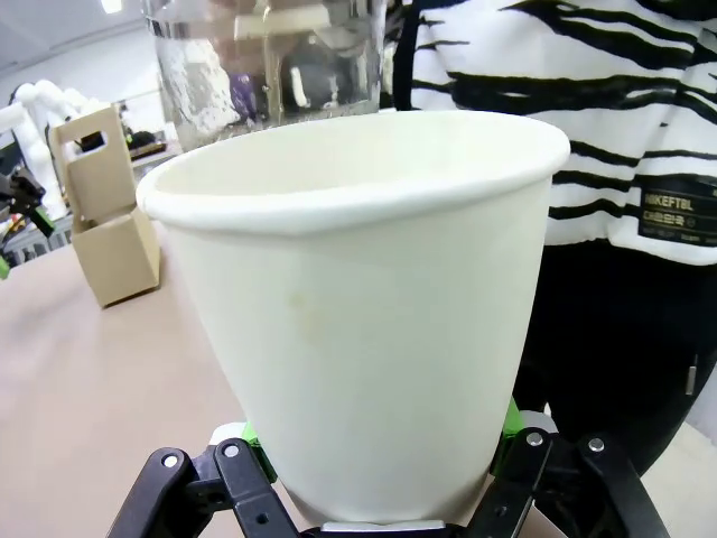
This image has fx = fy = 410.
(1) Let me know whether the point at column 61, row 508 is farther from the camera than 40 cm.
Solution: no
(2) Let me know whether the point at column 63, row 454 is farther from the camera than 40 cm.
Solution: no
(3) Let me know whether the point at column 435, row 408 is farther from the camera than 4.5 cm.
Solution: yes
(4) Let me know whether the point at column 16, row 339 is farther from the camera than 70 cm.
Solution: no
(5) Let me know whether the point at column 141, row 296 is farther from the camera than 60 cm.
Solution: no
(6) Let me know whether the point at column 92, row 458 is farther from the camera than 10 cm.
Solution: yes
